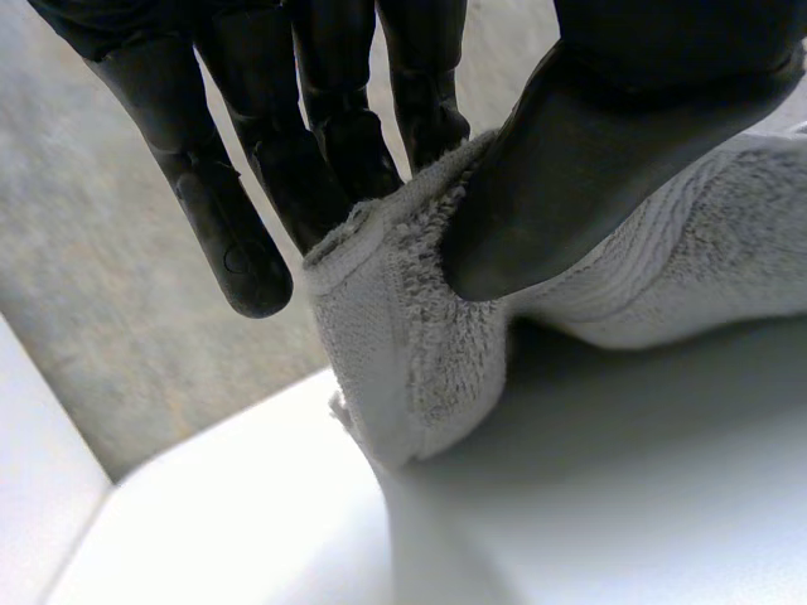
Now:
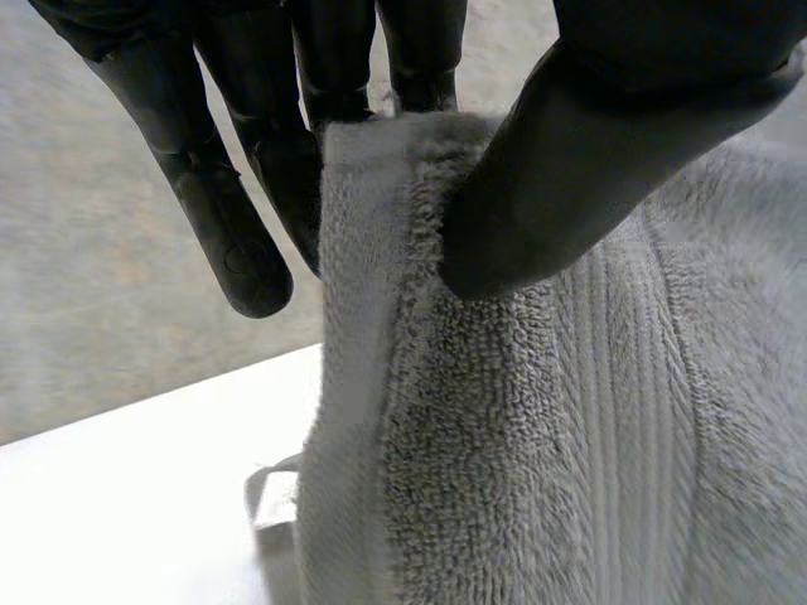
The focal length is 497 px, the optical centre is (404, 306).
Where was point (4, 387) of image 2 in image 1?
[184, 383]
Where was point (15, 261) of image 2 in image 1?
[171, 264]
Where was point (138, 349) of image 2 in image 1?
[289, 331]
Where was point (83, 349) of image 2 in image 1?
[242, 339]
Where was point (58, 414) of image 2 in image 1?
[232, 402]
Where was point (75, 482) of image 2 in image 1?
[265, 459]
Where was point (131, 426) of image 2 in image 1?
[300, 404]
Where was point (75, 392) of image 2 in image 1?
[242, 380]
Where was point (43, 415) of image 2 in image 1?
[220, 405]
